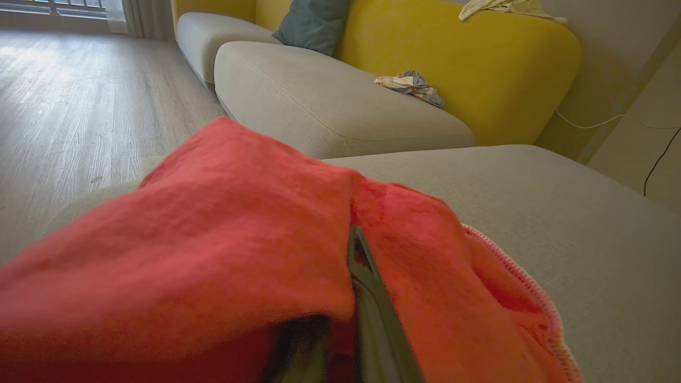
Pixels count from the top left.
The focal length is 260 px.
### How much distance separates the camera from the seat at (532,213)?
Roughly 0.36 m.

### I need to know if pixel (621,328) is closer than 0.5 m to the camera.
Yes.

### Quick one: depth of pixel (271,47)?
Roughly 1.15 m.

### Please tell me the depth of pixel (165,114) as seen from the camera.
Roughly 1.24 m.

### Is pixel (188,68) located more distant from the camera compared to pixel (277,74)?
Yes.

### How much distance separates the camera from pixel (586,242)?
Roughly 0.33 m.

### Find the real distance, not the image one, between the seat at (532,213) and pixel (188,68).
Roughly 2.26 m.

### How far is pixel (349,56) from me, looking through this camera?
Roughly 1.30 m.

